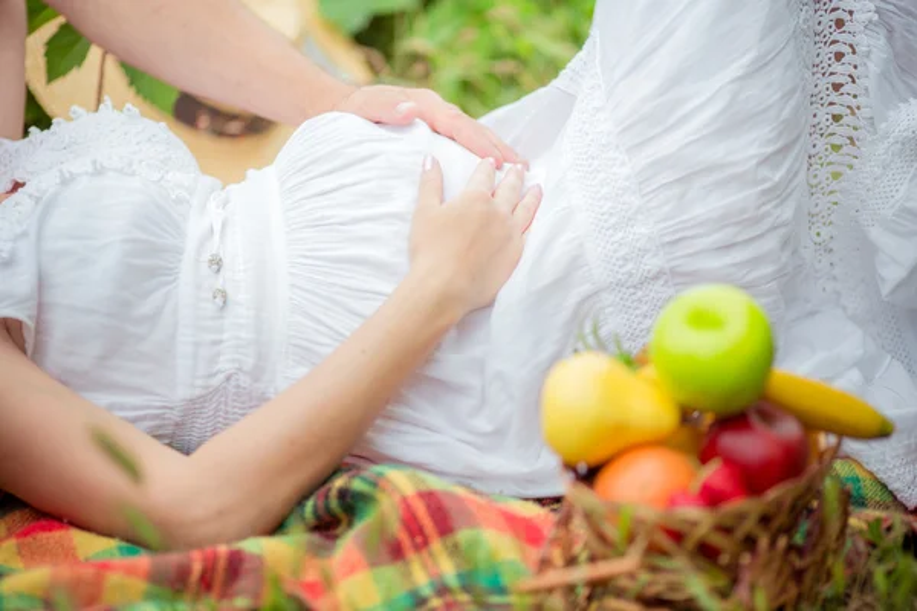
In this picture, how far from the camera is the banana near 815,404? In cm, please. 99.7cm
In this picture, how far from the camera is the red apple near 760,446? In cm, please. 93.4cm
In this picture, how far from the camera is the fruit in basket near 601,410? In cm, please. 95.1cm
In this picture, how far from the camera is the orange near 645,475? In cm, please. 95.5cm
